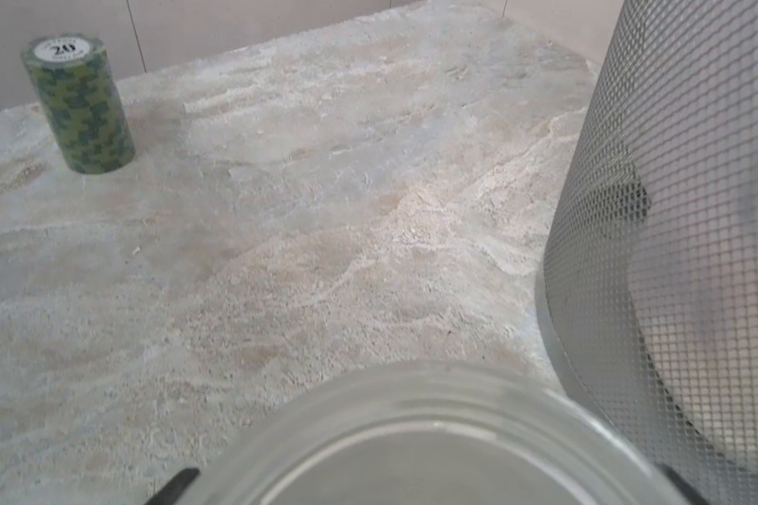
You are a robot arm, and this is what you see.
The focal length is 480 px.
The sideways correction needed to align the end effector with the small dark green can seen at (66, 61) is 19.7 cm to the left.
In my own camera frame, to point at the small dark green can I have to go up.
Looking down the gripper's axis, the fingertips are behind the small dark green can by 21.2 cm.
